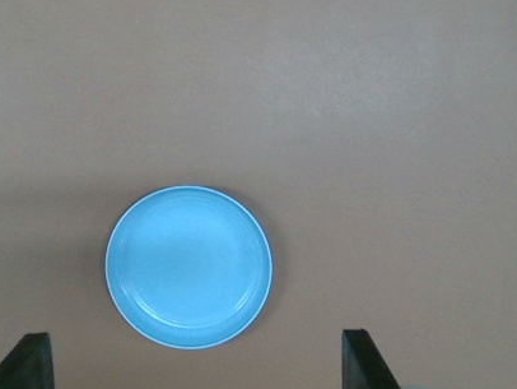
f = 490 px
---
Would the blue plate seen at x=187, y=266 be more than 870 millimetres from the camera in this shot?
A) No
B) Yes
A
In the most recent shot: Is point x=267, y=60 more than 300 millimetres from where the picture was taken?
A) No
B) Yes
B
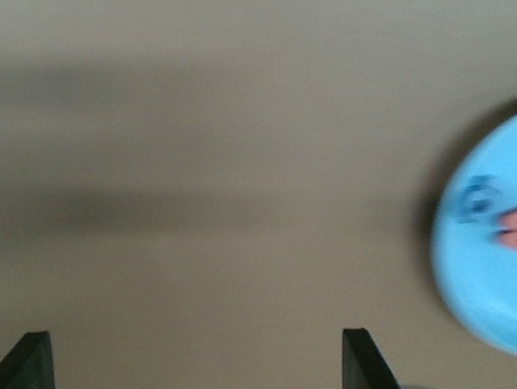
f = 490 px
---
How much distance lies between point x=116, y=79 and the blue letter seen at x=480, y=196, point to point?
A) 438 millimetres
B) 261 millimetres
B
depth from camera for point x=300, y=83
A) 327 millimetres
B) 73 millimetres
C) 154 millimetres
A
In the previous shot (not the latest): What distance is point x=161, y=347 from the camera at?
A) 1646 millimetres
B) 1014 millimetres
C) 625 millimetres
C
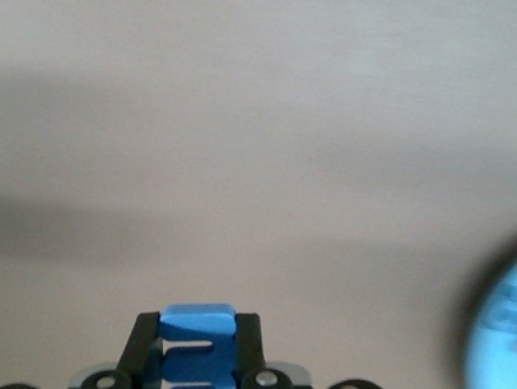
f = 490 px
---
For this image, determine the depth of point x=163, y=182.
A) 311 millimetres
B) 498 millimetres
A
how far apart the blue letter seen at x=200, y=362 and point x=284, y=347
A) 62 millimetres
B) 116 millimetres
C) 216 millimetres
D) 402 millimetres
C
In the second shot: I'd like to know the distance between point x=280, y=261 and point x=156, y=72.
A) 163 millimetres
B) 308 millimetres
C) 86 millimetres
A
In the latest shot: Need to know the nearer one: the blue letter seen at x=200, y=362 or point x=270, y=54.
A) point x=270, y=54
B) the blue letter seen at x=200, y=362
B
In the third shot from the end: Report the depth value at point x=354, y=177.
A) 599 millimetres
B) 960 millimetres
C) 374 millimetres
A
